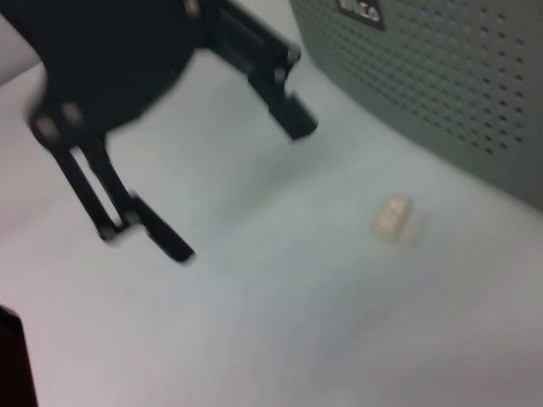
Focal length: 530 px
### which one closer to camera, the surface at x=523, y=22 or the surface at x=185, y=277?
That's the surface at x=523, y=22.

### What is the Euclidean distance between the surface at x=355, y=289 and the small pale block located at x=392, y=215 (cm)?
Roughly 5.6 cm in a straight line.

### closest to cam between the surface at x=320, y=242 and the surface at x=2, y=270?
Looks like the surface at x=320, y=242.

